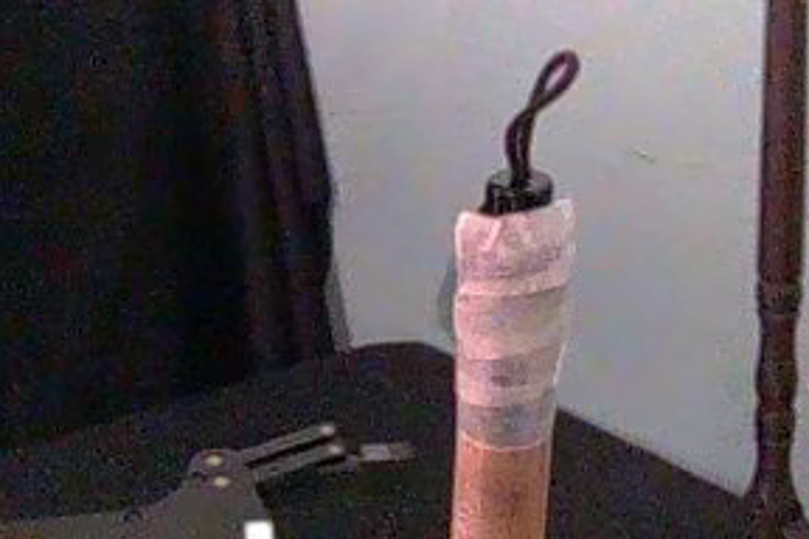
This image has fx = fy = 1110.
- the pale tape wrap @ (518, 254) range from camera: 11.6cm
